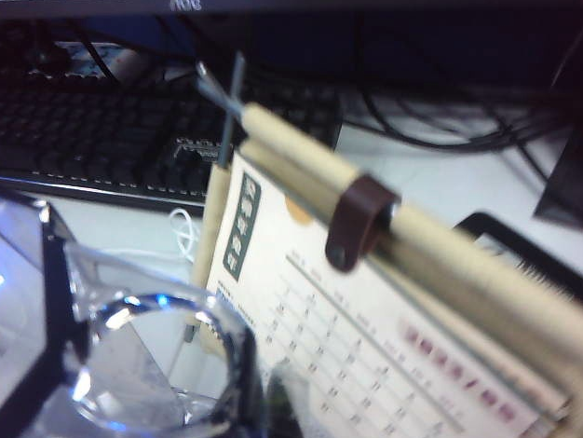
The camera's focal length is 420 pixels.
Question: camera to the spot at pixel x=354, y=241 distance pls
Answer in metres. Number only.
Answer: 0.156

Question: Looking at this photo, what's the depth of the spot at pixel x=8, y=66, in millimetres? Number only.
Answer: 474

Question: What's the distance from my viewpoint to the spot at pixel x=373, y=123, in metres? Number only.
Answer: 0.441

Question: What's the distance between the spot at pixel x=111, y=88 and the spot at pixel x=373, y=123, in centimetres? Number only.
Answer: 26.5

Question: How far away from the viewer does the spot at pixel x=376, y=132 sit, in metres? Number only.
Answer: 0.429

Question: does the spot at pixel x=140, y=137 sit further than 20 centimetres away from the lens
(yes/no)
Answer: Yes.

